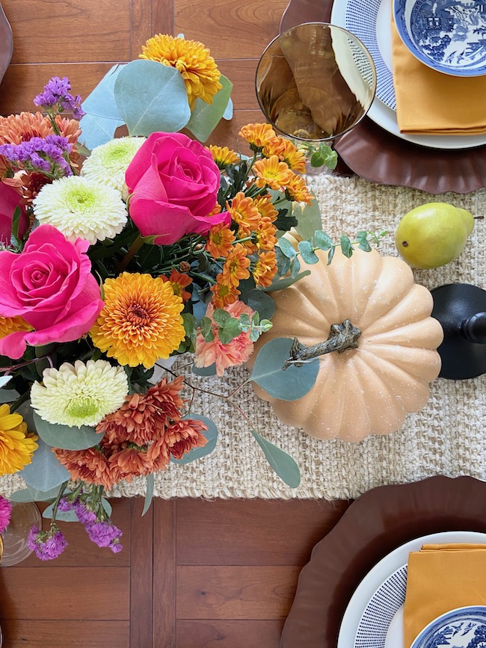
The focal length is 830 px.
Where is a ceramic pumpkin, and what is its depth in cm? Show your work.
Pixel: (376, 354)
Opposite edges: (352, 439), (365, 252)
Size in the image = √((365 − 352)² + (439 − 252)²) = 187 px
Real size ≈ 18.3 cm
Depth = focal length × real size ÷ size in the image = 830 × 18.3 ÷ 187 = 81.2 cm
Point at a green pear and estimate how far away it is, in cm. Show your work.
Pixel: (433, 234)
Opposite edges: (398, 250), (473, 216)
Size in the image = √((473 − 398)² + (250 − 216)²) = 82 px
Real size ≈ 8.5 cm
Depth = focal length × real size ÷ size in the image = 830 × 8.5 ÷ 82 = 86.0 cm
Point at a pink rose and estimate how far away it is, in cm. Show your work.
Pixel: (173, 188)
Opposite edges: (167, 133), (179, 239)
Size in the image = √((179 − 167)² + (239 − 133)²) = 107 px
Real size ≈ 7.3 cm
Depth = focal length × real size ÷ size in the image = 830 × 7.3 ÷ 107 = 56.6 cm
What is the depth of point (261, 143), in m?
0.630
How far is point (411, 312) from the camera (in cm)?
82.0
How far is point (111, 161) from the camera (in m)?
0.602
